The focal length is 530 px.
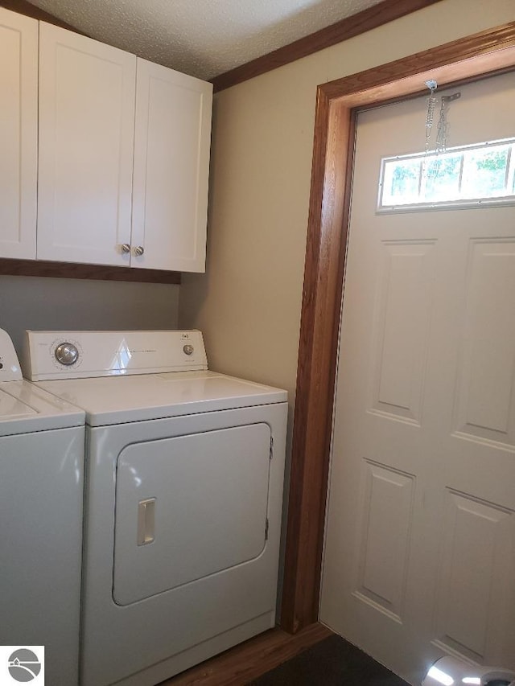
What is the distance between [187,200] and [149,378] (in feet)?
2.54

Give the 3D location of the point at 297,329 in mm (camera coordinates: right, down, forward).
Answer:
(154, -53, 2031)

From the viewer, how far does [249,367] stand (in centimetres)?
225

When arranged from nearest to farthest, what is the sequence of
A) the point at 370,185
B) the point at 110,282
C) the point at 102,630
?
the point at 102,630
the point at 370,185
the point at 110,282

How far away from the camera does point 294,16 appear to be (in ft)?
5.99

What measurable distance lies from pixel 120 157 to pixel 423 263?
120 cm

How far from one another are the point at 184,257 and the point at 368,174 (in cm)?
84

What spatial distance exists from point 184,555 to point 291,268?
111 centimetres

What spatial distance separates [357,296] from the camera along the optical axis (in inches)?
77.9

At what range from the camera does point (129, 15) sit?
1928 mm

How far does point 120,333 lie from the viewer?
7.23 ft

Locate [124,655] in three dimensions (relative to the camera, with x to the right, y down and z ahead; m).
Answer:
(-0.42, 0.99, 1.66)

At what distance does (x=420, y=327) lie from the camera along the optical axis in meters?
1.79

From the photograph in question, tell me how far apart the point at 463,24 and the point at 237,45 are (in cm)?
90

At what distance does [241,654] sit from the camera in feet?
6.43

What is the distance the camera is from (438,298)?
1.74m

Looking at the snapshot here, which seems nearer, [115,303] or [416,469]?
[416,469]

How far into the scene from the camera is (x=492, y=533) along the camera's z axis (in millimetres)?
1622

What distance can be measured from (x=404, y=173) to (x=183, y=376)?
3.82 ft

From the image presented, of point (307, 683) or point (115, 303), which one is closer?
point (307, 683)

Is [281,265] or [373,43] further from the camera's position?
[281,265]

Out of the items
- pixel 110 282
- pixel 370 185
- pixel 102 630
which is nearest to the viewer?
pixel 102 630

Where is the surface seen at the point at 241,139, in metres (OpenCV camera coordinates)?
(-0.07, -0.88, 2.26)
